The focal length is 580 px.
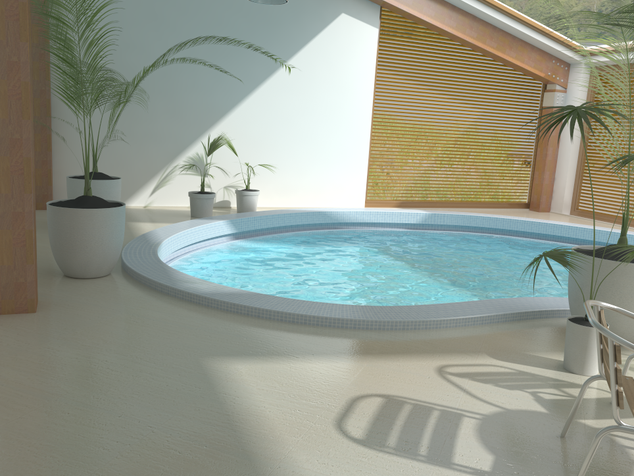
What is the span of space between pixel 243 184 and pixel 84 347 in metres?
6.65

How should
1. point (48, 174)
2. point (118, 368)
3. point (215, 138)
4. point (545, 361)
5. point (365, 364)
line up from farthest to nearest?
point (215, 138), point (48, 174), point (545, 361), point (365, 364), point (118, 368)

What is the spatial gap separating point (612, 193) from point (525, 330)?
8.39 metres

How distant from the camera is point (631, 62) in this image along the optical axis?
10.9 meters

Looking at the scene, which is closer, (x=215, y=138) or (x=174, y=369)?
(x=174, y=369)

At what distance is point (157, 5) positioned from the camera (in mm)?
9013

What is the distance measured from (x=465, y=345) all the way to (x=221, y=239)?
501cm

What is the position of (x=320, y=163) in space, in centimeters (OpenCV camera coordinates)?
(7, -135, 1057)

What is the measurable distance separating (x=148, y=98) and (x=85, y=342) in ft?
20.7

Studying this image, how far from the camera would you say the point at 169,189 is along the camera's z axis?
9.62 metres

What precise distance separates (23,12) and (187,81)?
5684 mm

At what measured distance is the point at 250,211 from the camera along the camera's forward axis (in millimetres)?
9601

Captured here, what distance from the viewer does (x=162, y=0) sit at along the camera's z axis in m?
9.02

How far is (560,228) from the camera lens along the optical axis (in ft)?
33.3

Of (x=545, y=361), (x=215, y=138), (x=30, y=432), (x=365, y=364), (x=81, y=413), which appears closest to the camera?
(x=30, y=432)

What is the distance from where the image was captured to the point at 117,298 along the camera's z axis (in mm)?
4652

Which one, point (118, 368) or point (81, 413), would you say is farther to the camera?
point (118, 368)

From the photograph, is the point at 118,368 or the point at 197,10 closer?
the point at 118,368

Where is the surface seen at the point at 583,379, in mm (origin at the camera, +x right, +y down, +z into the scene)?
(1661, 881, 3632)

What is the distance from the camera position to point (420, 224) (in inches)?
419

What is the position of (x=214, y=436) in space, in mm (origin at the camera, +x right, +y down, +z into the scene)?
(-474, 917, 2698)

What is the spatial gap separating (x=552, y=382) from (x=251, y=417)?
1.88m

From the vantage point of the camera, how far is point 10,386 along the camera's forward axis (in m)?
3.05
